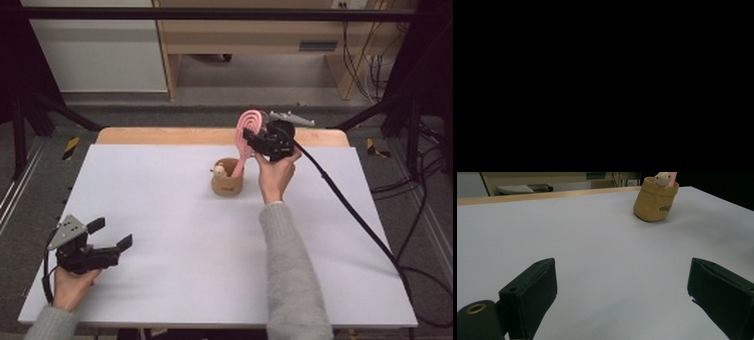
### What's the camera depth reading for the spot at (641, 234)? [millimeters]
297

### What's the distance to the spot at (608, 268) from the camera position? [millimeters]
214

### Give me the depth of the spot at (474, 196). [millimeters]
1076

